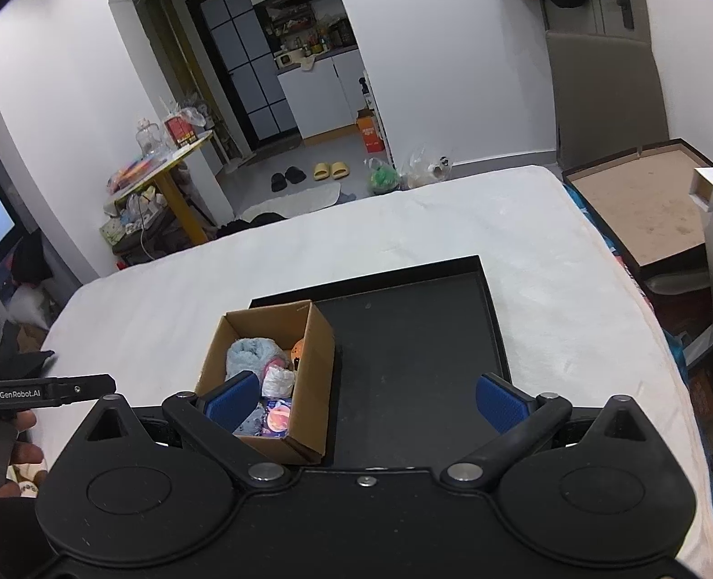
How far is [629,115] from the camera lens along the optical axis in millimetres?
577

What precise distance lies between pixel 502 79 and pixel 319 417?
163.9 centimetres

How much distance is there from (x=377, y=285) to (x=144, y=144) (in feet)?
4.45

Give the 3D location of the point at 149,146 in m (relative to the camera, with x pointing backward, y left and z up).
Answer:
(-1.227, 0.938, 0.645)

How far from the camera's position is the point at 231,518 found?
0.141ft

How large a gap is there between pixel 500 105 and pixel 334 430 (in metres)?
1.64

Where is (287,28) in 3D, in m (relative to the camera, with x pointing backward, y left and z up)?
(-2.342, 0.635, 2.342)

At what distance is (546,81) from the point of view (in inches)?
48.93

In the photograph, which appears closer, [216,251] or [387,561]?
[387,561]

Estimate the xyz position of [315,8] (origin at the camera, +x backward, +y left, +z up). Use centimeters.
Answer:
(-221.8, 38.3, 247.8)

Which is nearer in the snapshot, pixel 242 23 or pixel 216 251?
pixel 216 251

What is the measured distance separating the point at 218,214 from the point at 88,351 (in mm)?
1373

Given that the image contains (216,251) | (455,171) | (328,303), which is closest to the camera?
(328,303)

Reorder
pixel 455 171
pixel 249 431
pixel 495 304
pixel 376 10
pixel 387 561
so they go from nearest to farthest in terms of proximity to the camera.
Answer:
pixel 387 561 < pixel 249 431 < pixel 495 304 < pixel 376 10 < pixel 455 171

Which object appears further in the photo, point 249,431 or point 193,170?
point 193,170

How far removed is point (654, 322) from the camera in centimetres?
33.5

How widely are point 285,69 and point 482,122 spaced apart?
1.76 m

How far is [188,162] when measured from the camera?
169.9cm

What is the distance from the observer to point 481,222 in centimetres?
62.2

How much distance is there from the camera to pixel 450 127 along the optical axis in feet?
4.93

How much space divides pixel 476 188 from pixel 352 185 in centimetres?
131.2

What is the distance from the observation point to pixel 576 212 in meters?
0.54

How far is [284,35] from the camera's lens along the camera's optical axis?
7.839 ft
